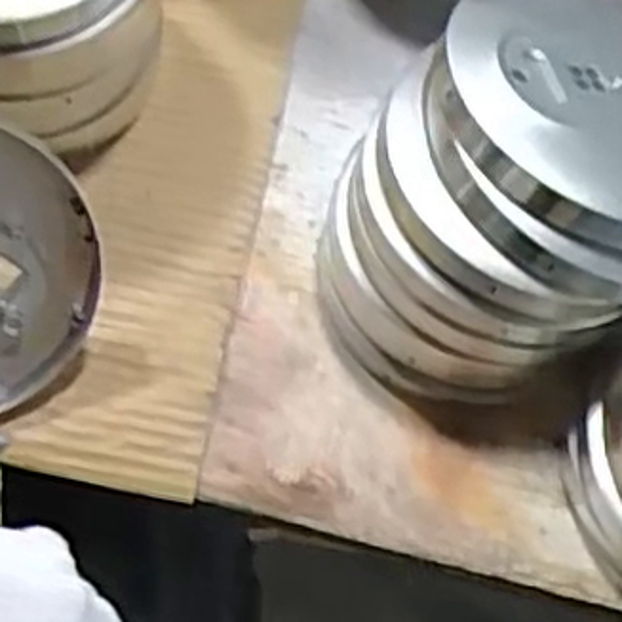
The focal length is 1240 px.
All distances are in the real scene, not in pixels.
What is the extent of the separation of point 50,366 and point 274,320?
10.6 centimetres

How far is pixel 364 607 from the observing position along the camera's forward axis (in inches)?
45.53

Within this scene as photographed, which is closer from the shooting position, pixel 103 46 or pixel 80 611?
pixel 80 611

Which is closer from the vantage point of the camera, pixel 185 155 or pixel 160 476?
pixel 160 476

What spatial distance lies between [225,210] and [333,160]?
0.06 meters

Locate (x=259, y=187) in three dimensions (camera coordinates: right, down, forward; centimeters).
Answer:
(-2.5, -5.9, 59.8)

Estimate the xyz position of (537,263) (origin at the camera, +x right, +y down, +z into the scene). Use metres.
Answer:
(0.087, -0.018, 0.485)

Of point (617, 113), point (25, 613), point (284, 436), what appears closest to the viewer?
point (25, 613)

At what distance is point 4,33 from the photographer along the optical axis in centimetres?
50.1

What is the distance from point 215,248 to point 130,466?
112 millimetres

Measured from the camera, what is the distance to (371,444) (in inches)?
21.72

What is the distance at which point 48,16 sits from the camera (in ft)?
1.65

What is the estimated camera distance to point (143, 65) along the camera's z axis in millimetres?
588

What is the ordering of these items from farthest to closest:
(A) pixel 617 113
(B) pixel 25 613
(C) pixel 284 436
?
(C) pixel 284 436
(A) pixel 617 113
(B) pixel 25 613

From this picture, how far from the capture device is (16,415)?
1.760 feet

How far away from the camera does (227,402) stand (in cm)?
55.5

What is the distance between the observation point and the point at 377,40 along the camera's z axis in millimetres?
646

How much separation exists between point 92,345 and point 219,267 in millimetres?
70

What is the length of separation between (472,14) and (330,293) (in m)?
0.14

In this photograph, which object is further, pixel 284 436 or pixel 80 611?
pixel 284 436

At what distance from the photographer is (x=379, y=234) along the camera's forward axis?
0.52 m

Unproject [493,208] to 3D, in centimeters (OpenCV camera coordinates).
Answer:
(7.2, -4.0, 49.4)

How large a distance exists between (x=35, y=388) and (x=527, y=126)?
0.23 m
